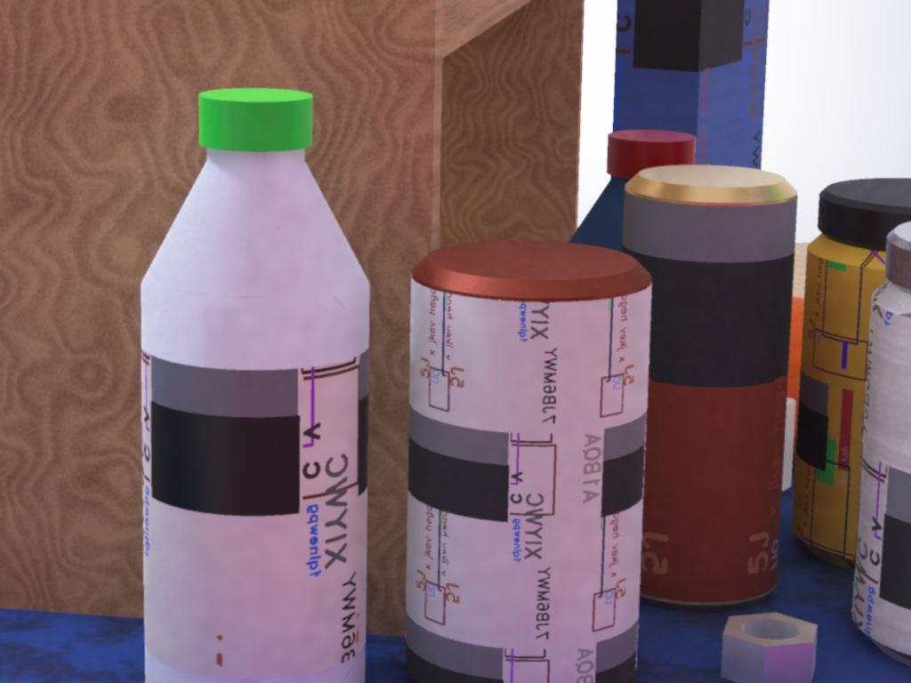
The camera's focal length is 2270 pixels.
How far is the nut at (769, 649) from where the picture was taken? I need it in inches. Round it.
around 25 inches

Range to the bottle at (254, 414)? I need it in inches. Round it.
around 23 inches

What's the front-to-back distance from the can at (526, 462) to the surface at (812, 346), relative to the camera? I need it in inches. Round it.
around 6 inches

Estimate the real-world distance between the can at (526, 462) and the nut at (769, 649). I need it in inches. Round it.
around 4 inches

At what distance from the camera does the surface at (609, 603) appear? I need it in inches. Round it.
around 24 inches

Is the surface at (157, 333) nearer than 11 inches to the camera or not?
no

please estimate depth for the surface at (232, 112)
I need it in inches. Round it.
around 23 inches

